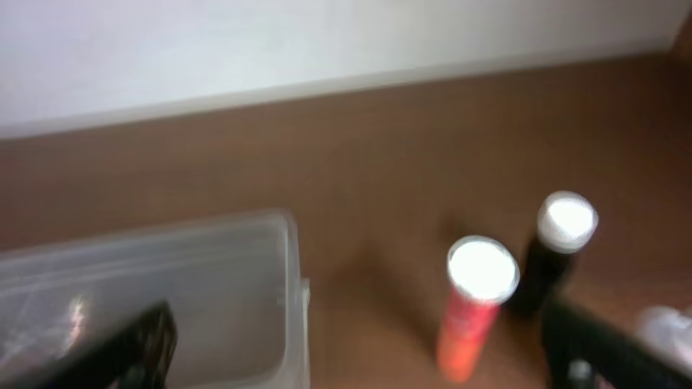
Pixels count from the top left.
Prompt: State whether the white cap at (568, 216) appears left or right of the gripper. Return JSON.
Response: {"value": "right"}

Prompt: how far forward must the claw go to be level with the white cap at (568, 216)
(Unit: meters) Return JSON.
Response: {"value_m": 0.131}

